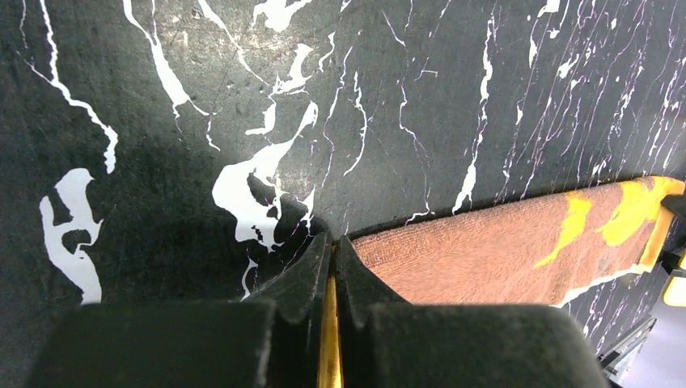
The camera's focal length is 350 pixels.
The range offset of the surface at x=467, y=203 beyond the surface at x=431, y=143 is 3.4 cm.
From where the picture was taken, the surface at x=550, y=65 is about 20.2 cm away.
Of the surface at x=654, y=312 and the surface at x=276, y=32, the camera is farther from the surface at x=654, y=312.
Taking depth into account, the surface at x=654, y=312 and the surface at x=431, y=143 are 89.2 cm apart.
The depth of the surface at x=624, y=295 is 52.0 cm.
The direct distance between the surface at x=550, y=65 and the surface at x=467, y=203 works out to 9.4 cm.
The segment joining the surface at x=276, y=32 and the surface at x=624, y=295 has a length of 64.3 cm.
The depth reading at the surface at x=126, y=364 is 3.0 cm.
